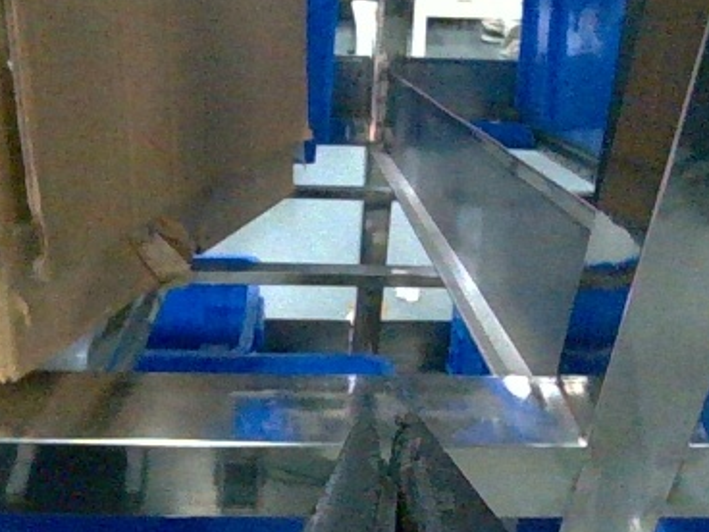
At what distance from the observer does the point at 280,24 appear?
1.626 ft

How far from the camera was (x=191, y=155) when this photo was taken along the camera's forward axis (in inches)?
15.07

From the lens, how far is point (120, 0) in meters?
0.293

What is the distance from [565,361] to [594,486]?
0.051 m

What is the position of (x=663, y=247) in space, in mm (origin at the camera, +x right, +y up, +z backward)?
(97, 6, -249)

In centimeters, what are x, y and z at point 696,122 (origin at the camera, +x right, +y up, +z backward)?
(9.9, 4.2, -22.9)

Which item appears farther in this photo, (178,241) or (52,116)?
(178,241)

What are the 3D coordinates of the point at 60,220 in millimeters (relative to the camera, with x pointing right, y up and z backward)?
(-105, 16, -268)

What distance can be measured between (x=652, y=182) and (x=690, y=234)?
20mm

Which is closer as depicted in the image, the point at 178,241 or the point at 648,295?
the point at 648,295

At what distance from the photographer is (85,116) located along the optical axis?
0.277 m

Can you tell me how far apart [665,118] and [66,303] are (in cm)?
22.1

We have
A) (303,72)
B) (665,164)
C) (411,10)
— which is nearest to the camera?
(665,164)

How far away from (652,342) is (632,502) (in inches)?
2.92

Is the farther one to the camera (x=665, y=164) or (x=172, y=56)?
(x=172, y=56)

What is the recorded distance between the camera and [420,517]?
0.258 feet

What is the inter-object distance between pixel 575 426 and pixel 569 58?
25.35 inches

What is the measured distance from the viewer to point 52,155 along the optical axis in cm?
25.8

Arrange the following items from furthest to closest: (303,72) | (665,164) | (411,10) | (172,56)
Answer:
(411,10) → (303,72) → (172,56) → (665,164)

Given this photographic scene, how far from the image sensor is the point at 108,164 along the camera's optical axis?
11.73 inches

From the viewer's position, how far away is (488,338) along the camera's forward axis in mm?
441

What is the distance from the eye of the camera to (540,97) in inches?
36.95

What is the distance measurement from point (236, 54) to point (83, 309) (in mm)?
186
